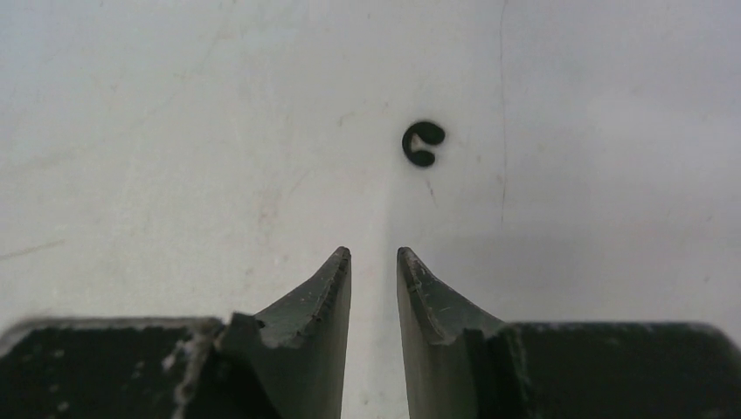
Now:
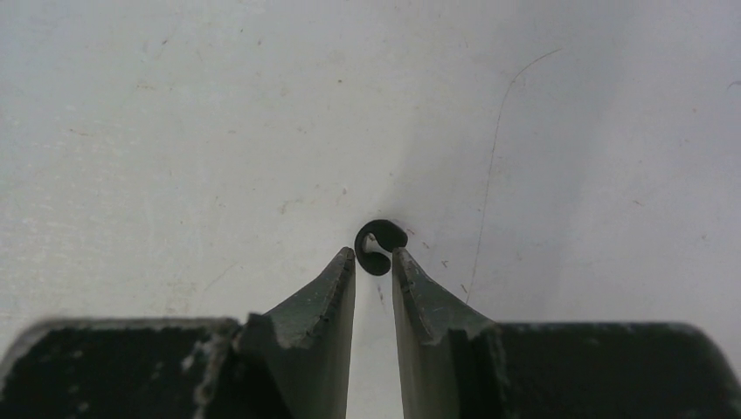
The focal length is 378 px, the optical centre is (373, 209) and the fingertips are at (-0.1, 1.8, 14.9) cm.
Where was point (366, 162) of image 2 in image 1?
[400, 78]
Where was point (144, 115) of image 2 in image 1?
[226, 57]
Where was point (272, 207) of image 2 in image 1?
[331, 121]
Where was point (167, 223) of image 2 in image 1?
[253, 141]
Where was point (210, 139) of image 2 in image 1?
[277, 71]
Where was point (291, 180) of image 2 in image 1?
[343, 98]
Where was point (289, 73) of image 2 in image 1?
[330, 14]
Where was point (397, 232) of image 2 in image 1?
[436, 129]
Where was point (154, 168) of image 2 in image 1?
[237, 98]
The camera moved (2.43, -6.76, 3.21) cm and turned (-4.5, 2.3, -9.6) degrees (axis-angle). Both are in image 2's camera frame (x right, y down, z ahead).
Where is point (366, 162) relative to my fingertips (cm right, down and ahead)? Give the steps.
In image 1: (400, 78)
Lens distortion: small
Without the rotation = (400, 78) rotated by (4.5, -2.3, 9.6) degrees = (410, 50)
Shift in y = 50 - 162 = -112 px
Pixels from centre = 50 - 209 = -159 px
Depth = (focal length · move down - pixels from centre · move ahead) / shift = (378 · (-6.76) - (-159) · 3.21) / (-112) = (-2555.28 - (-510.39)) / (-112) = -2044.89 / (-112) = 18.3 cm
Right of the camera = (x - centre x) · depth / focal length = (366 - 373) · 18.3 / 378 = -0.3 cm
Down from the camera = (y - centre y) · depth / focal length = (162 - 209) · 18.3 / 378 = -2.3 cm
Offset = (right, down, depth) - fingertips = (-0.3, -2.3, 18.3) - (-0.1, 1.8, 14.9) = (-0.2, -4.1, 3.4) cm
Is that point where the fingertips would close? no
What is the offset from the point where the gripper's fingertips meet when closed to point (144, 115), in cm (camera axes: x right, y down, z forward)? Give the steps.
In image 1: (226, 57)
Lens distortion: small
Without the rotation = (226, 57) rotated by (4.5, -2.3, 9.6) degrees = (234, -7)
Shift in y = -7 - 115 = -122 px
Pixels from centre = -7 - 209 = -216 px
Depth = (focal length · move down - pixels from centre · move ahead) / shift = (378 · (-6.76) - (-216) · 3.21) / (-122) = (-2555.28 - (-693.36)) / (-122) = -1861.92 / (-122) = 15.3 cm
Right of the camera ≈ -9.4 cm
Down from the camera ≈ -3.9 cm
Offset = (right, down, depth) - fingertips = (-9.4, -3.9, 15.3) - (-0.1, 1.8, 14.9) = (-9.3, -5.7, 0.4) cm
Is that point where the fingertips would close? no
